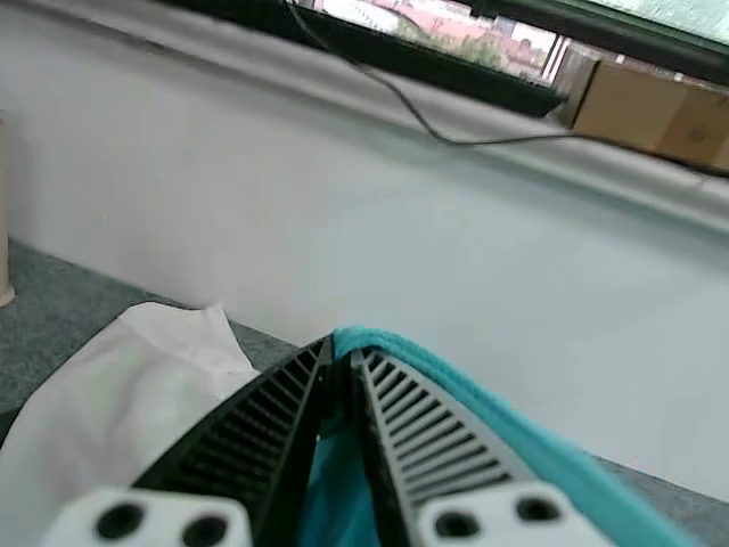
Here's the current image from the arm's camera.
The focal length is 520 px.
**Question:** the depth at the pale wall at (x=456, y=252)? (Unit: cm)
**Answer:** About 42 cm

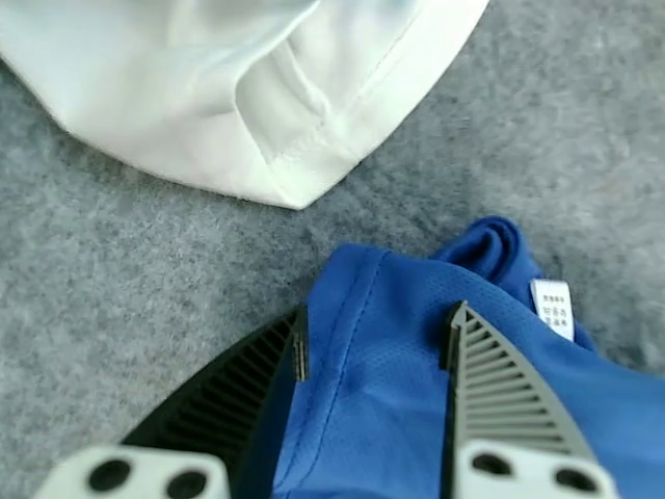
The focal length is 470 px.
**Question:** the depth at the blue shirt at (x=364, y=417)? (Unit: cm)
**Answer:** About 14 cm

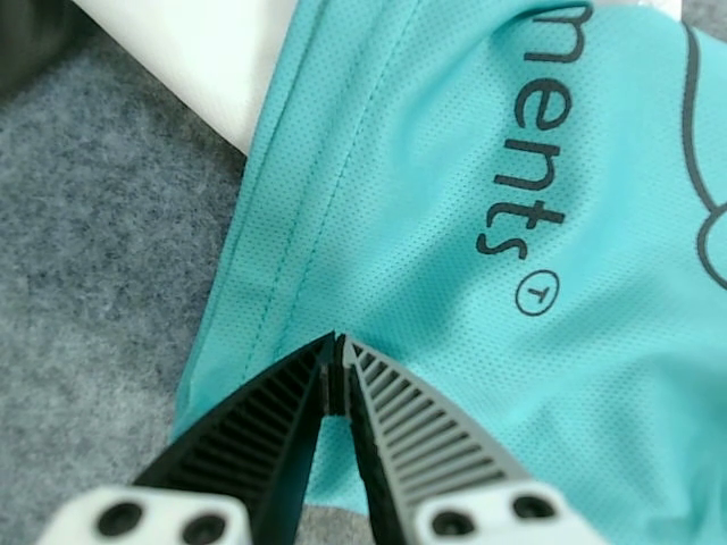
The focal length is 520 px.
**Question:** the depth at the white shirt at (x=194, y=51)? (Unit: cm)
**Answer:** About 12 cm

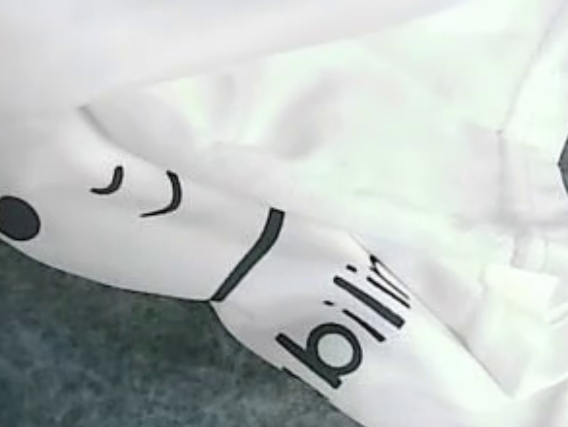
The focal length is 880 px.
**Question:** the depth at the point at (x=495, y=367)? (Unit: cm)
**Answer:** About 19 cm

